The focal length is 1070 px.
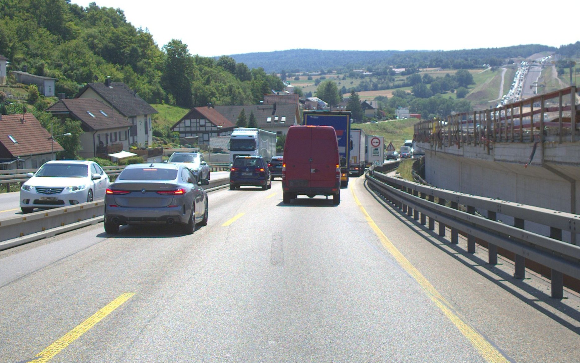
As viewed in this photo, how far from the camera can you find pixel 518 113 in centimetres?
4393

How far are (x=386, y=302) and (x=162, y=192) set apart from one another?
9.56 m

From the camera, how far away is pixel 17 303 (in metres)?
11.3

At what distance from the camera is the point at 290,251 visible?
17.8 meters

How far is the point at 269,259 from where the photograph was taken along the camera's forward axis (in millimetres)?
16553

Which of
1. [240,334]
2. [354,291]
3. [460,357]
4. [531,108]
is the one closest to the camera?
[460,357]

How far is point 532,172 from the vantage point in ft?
147

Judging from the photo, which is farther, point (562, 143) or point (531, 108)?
point (531, 108)

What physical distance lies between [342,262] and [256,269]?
1.72 m

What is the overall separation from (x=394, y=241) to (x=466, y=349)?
1156 cm

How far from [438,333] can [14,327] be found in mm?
3851

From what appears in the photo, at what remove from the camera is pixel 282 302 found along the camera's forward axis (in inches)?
455

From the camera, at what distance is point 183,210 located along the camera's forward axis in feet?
67.4

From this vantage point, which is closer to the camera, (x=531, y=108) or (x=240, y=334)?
(x=240, y=334)

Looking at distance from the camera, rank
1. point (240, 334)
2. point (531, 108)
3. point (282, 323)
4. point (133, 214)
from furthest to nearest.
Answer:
point (531, 108)
point (133, 214)
point (282, 323)
point (240, 334)

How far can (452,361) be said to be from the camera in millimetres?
8377

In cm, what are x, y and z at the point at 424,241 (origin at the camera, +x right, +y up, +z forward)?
(258, -115, 2058)

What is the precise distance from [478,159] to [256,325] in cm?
4879

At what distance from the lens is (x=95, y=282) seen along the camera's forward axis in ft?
43.3

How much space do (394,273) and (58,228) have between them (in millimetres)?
8260

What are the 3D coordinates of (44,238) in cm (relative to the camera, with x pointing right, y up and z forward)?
(-446, -103, 1946)

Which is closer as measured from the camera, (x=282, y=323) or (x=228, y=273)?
(x=282, y=323)

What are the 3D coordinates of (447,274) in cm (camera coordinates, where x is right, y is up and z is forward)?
(216, -126, 1471)
